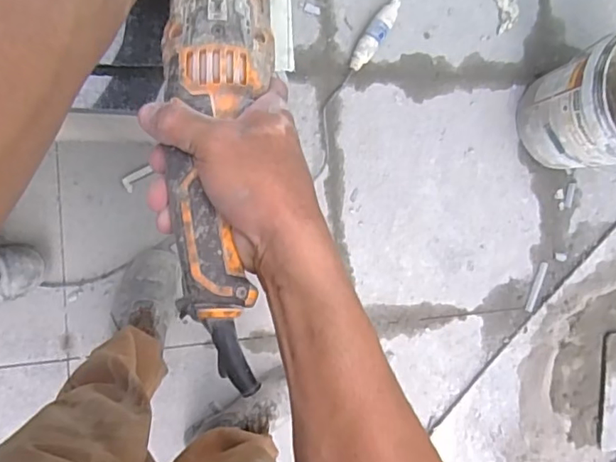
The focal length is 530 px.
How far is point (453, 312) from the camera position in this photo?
4.337 ft

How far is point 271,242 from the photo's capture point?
0.930 feet

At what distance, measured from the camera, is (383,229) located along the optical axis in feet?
4.139

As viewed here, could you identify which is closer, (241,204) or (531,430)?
(241,204)

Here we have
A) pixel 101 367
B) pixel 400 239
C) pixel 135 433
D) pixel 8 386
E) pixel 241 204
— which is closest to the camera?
pixel 241 204

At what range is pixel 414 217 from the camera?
4.178ft

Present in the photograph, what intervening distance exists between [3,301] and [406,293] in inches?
33.69

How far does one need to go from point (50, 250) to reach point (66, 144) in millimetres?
214

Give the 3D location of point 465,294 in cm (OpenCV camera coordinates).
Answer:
(39.1, 15.7, 132.7)

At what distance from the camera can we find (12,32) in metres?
0.213

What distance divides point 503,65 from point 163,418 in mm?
1134

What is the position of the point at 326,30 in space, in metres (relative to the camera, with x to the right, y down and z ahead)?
(0.042, -0.454, 1.191)

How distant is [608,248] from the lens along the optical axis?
1.390 m

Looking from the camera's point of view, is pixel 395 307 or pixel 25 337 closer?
pixel 25 337

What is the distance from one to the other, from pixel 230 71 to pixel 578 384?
4.625 feet

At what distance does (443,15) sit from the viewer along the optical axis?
4.129 ft

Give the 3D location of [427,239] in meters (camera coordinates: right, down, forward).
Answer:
(0.289, 0.021, 1.287)

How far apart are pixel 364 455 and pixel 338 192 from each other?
0.979m

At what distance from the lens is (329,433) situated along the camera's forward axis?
276 millimetres

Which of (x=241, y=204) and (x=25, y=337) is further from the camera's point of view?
(x=25, y=337)

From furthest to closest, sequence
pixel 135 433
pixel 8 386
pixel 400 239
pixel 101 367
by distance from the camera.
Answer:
pixel 400 239, pixel 8 386, pixel 101 367, pixel 135 433

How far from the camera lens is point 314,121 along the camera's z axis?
119.9 centimetres

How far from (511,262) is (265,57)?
117.8 cm
